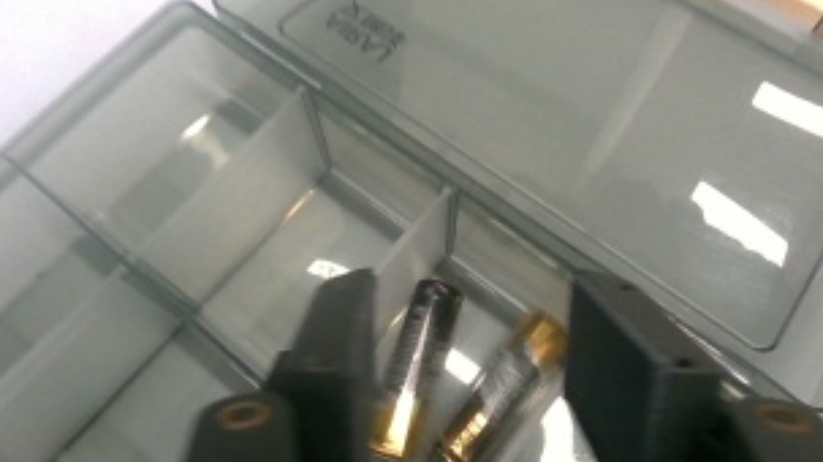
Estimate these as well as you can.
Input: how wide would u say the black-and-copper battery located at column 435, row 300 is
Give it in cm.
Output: approx. 1.3 cm
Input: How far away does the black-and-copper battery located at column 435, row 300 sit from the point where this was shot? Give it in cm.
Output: approx. 16.2 cm
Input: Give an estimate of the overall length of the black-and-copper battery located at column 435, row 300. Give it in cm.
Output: approx. 4.9 cm
